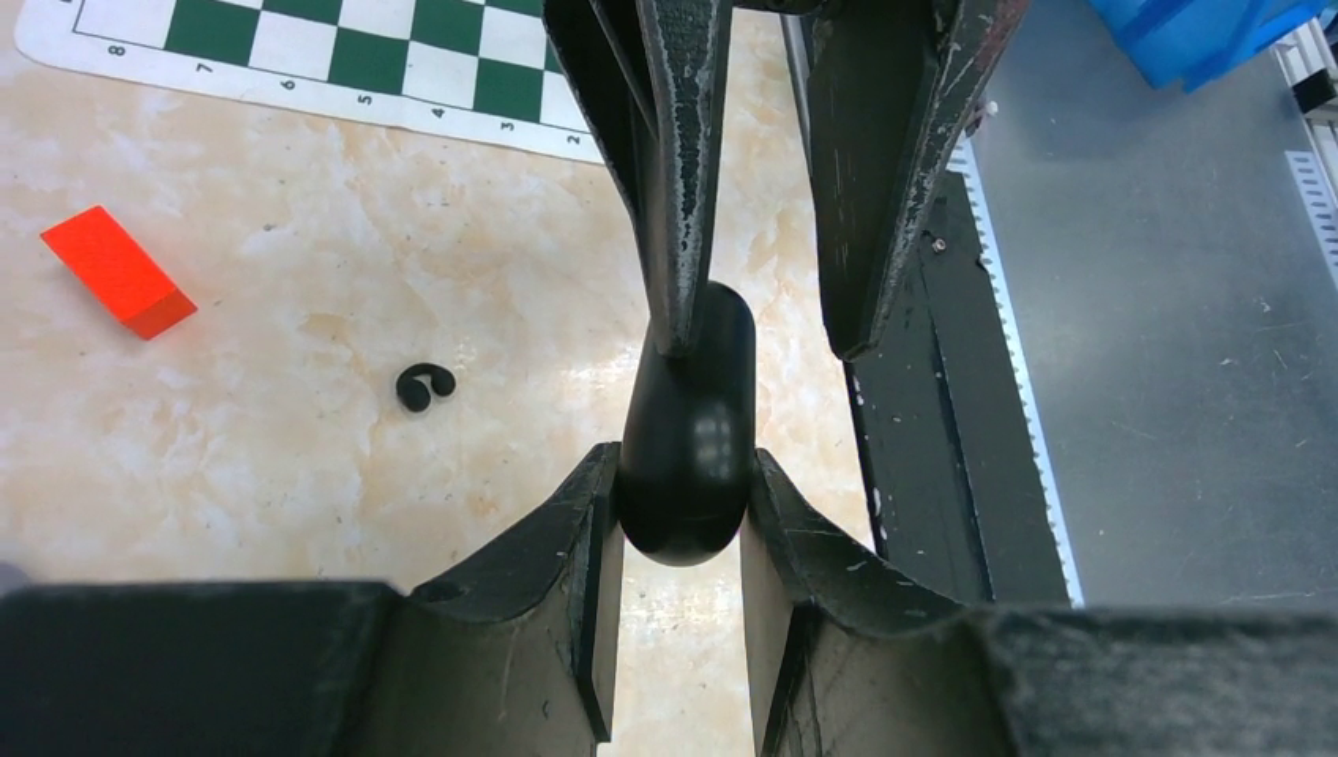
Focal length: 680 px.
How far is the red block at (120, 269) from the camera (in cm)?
26.6
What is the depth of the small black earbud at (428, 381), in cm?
30.9
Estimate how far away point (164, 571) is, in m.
0.279
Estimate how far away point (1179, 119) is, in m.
0.561
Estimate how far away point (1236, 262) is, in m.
0.530
